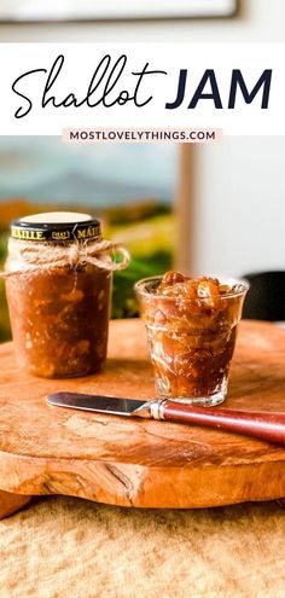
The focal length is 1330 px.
Give me the longest visible dimension of the small glass cup. Give it in centimetres. No need to be exact.
approximately 8cm
wondering how long the glass jar of jam at (59, 292) is
Give it in centimetres. No need to be exact.
approximately 11cm
Can you estimate how wide the glass jar of jam at (59, 292) actually is? Give it in centimetres. No need to be exact.
approximately 7cm
Next: overall length of the glass rim. Give it in centimetres. No need to be exact.
approximately 7cm
Next: overall length of the jar lid. Give it in centimetres. No need to be exact.
approximately 6cm
